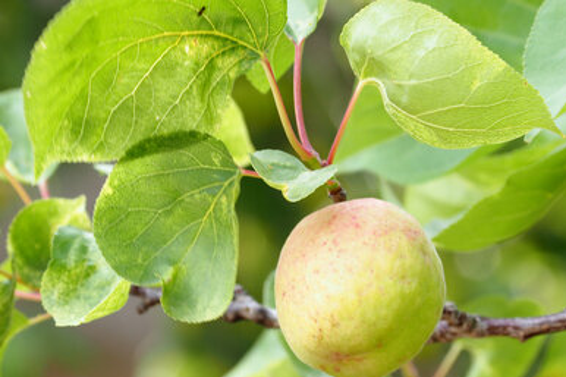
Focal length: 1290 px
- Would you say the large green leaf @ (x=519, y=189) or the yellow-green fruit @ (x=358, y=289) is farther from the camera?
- the large green leaf
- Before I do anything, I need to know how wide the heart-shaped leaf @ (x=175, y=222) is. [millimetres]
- roughly 34 millimeters
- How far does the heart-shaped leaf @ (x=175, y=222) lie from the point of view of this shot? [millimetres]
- roughly 314 millimeters
